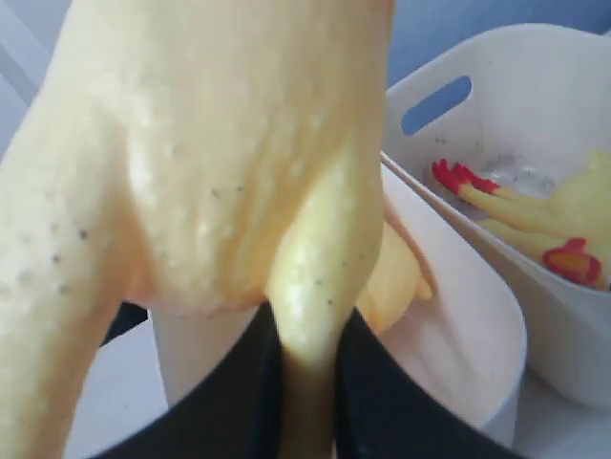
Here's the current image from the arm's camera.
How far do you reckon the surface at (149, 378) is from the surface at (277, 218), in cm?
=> That's roughly 40.2 cm.
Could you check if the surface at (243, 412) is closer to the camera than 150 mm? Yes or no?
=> yes
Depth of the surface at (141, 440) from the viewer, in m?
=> Close to 0.061 m.
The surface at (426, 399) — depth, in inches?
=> It's 3.0 in away.
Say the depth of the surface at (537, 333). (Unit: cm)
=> 28.1 cm or so.
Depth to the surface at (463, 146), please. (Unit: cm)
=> The camera is 44.5 cm from the surface at (463, 146).
